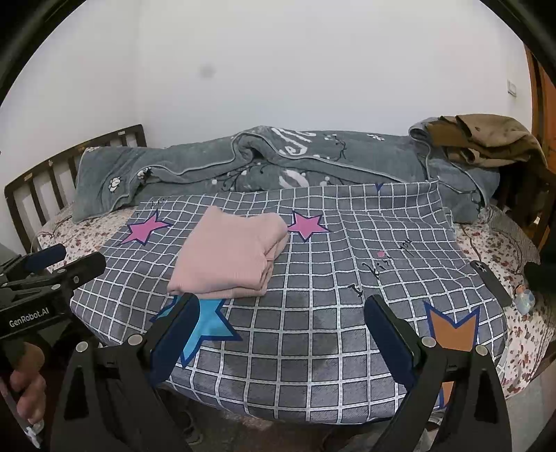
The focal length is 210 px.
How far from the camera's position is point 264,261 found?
32.4cm

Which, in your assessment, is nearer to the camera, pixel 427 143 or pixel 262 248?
pixel 262 248

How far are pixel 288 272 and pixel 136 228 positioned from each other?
0.493 metres

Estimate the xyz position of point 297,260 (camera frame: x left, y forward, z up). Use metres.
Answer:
(-0.030, 0.424, -0.048)

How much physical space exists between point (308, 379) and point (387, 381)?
11.1 centimetres

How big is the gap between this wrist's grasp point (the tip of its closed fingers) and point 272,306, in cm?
21.0

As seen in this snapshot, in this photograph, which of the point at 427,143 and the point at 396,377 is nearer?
the point at 396,377

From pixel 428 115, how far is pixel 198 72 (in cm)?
118.2

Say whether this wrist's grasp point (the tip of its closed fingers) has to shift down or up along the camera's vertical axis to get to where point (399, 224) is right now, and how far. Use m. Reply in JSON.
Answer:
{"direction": "up", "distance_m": 0.069}

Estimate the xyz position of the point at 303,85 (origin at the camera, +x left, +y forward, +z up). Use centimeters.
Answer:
(-9.7, 80.3, 69.3)

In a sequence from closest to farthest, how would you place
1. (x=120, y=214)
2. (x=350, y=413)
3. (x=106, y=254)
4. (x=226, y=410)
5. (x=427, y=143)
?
(x=350, y=413) → (x=226, y=410) → (x=106, y=254) → (x=427, y=143) → (x=120, y=214)

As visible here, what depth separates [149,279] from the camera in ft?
1.239

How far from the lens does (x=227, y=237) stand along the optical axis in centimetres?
41.0

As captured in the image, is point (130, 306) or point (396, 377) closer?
point (396, 377)

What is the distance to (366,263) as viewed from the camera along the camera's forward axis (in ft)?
1.272

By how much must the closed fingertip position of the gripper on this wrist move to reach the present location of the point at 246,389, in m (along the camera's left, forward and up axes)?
(0.051, 0.109, -0.174)

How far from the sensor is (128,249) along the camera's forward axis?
460mm

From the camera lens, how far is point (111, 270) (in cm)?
39.4

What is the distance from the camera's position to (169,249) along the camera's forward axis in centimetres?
46.8

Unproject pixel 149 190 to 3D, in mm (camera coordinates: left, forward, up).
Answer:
(504, 692, 177)

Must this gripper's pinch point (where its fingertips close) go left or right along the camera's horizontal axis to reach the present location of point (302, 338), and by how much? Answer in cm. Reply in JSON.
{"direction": "right", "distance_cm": 2.7}

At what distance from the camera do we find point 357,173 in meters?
0.607

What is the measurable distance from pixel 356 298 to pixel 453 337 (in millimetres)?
189

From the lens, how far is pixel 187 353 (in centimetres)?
27.8

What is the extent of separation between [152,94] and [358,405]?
156.3 cm

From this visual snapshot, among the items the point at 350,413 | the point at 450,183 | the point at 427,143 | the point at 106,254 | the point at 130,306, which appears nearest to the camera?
the point at 350,413

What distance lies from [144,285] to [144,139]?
119.5 cm
